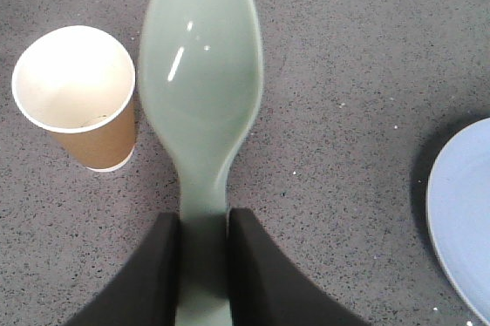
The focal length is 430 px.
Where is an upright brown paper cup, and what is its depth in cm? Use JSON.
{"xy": [81, 98], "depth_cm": 38.5}
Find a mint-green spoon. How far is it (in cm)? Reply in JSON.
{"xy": [200, 84], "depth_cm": 12.9}
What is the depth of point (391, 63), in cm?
48.5
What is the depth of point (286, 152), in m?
0.435
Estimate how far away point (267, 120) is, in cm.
45.0
